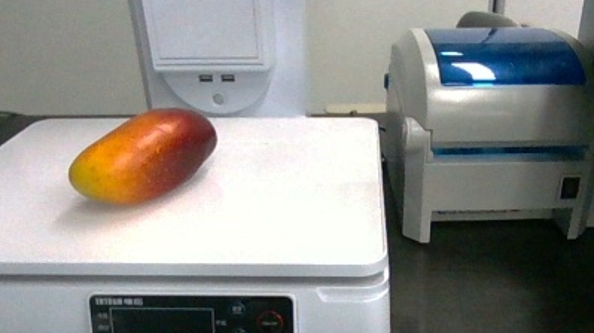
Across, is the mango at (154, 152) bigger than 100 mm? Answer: nope
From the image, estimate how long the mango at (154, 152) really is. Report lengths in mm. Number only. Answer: 110
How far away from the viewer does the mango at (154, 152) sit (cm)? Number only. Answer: 42.6
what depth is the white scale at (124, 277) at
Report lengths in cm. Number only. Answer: 38.1
